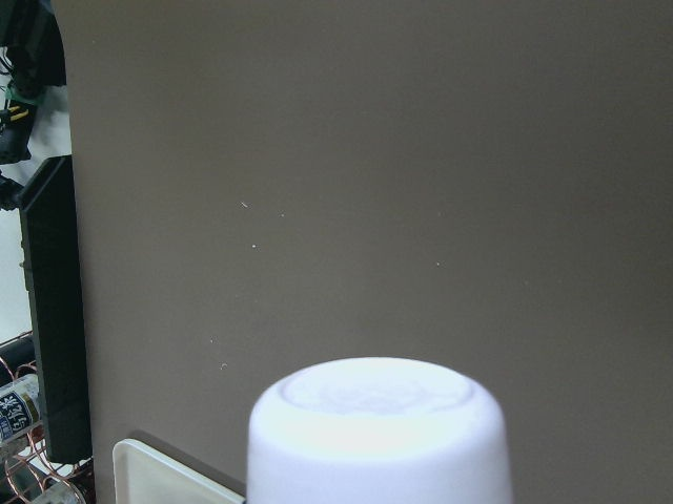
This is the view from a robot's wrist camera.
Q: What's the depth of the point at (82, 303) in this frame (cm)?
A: 54.3 cm
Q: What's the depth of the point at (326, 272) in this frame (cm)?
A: 38.9 cm
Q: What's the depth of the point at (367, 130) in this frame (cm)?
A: 34.0 cm
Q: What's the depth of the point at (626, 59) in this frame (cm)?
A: 26.4 cm
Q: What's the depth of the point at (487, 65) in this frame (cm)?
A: 29.5 cm
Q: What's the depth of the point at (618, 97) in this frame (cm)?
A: 27.1 cm
